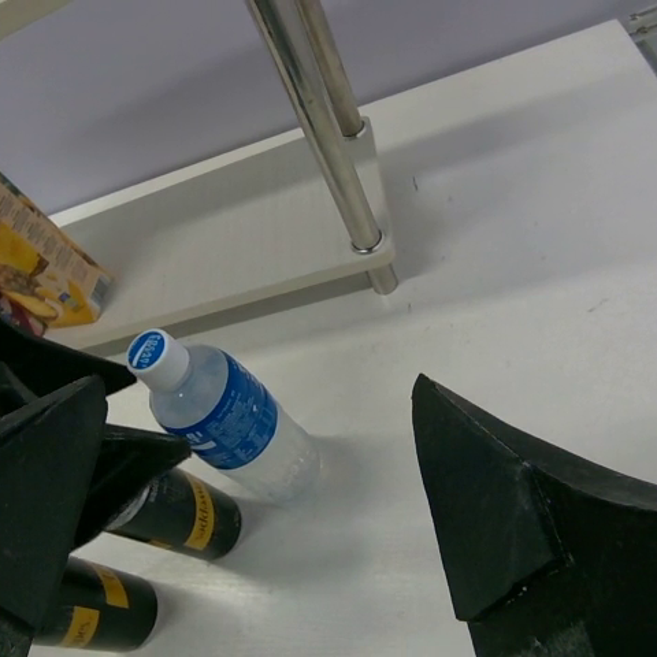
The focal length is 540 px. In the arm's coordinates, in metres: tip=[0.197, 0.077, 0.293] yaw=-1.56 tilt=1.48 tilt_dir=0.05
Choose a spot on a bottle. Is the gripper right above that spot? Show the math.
Bottle: pixel (204, 397)
Spot straight below the gripper: (442, 571)
Offset right in the picture ≈ -0.097 m
Offset up in the picture ≈ 0.075 m
Picture right, in the arm's axes = (cos(yaw), sin(yaw)) = (cos(-1.56), sin(-1.56)) = (0.011, -1.000)
Picture up, in the arm's axes = (-sin(yaw), cos(yaw)) = (1.000, 0.011)
Move = offset right × picture right + offset up × picture up = -0.097 × (0.011, -1.000) + 0.075 × (1.000, 0.011) = (0.074, 0.098) m
Goal = tip + move = (0.197, 0.077) + (0.074, 0.098) = (0.271, 0.175) m
Distance to move = √(0.074² + 0.098²) = 0.123 m
Lined up (within 0.02 m)? 0.123 ≥ 0.02, so no
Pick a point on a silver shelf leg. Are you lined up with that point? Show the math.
Silver shelf leg: pixel (326, 140)
Spot straight below the gripper: (442, 571)
Offset right in the picture ≈ -0.008 m
Offset up in the picture ≈ 0.250 m
Picture right, in the arm's axes = (cos(yaw), sin(yaw)) = (cos(-1.56), sin(-1.56)) = (0.011, -1.000)
Picture up, in the arm's axes = (-sin(yaw), cos(yaw)) = (1.000, 0.011)
Move = offset right × picture right + offset up × picture up = -0.008 × (0.011, -1.000) + 0.250 × (1.000, 0.011) = (0.250, 0.011) m
Goal = tip + move = (0.197, 0.077) + (0.250, 0.011) = (0.447, 0.088) m
Distance to move = √(0.250² + 0.011²) = 0.250 m
Lined up (within 0.02 m)? 0.250 ≥ 0.02, so no
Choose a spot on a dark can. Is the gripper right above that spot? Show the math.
Dark can: pixel (179, 513)
Spot straight below the gripper: (442, 571)
Offset right in the picture ≈ -0.155 m
Offset up in the picture ≈ 0.031 m
Picture right, in the arm's axes = (cos(yaw), sin(yaw)) = (cos(-1.56), sin(-1.56)) = (0.011, -1.000)
Picture up, in the arm's axes = (-sin(yaw), cos(yaw)) = (1.000, 0.011)
Move = offset right × picture right + offset up × picture up = -0.155 × (0.011, -1.000) + 0.031 × (1.000, 0.011) = (0.029, 0.155) m
Goal = tip + move = (0.197, 0.077) + (0.029, 0.155) = (0.226, 0.232) m
Distance to move = √(0.029² + 0.155²) = 0.158 m
Lined up (within 0.02 m)? 0.158 ≥ 0.02, so no
